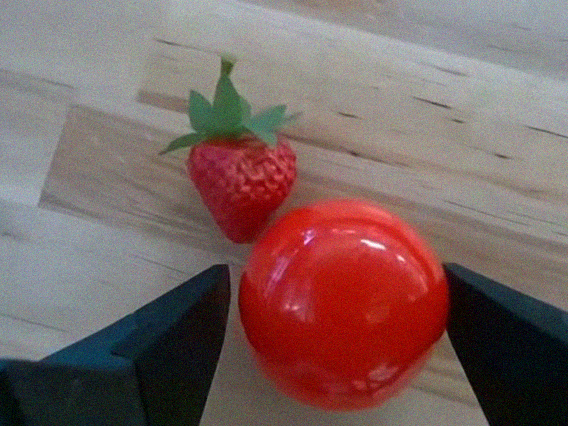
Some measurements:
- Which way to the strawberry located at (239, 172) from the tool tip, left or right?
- left
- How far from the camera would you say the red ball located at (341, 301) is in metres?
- 0.082 m
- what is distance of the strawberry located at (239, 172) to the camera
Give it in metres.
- 0.101 m
